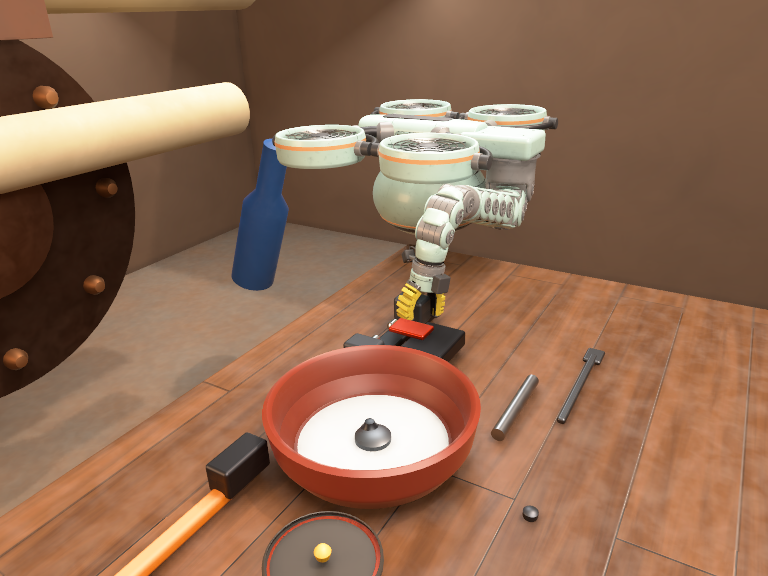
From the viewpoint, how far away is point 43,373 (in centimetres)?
178.5

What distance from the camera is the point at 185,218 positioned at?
3.925 metres

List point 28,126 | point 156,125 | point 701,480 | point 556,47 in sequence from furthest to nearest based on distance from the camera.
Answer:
point 556,47, point 156,125, point 28,126, point 701,480

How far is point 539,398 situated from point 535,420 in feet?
0.218

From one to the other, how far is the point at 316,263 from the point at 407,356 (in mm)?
2696

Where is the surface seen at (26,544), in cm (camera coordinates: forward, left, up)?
(80.7, 48.7, -34.9)

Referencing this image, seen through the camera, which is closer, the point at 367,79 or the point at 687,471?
the point at 687,471

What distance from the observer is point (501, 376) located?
114.4 centimetres

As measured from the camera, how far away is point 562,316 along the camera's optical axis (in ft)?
4.452

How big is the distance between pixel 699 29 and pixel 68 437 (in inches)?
124.79

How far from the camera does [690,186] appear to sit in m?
2.946

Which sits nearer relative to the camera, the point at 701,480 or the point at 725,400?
the point at 701,480

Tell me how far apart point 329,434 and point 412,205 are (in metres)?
0.810

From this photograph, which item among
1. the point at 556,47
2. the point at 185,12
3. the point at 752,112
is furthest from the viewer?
the point at 185,12

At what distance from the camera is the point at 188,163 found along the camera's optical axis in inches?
151.82

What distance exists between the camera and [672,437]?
38.24 inches

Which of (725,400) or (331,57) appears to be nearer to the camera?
(725,400)

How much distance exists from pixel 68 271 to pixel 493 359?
132.8 centimetres

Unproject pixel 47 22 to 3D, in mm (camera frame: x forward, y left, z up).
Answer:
(1591, 903, 713)

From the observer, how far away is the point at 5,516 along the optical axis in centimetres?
85.4

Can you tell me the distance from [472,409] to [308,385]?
0.299 meters

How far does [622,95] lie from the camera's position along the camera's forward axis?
2947 millimetres

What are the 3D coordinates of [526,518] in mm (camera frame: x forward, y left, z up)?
(819, -197, -319)
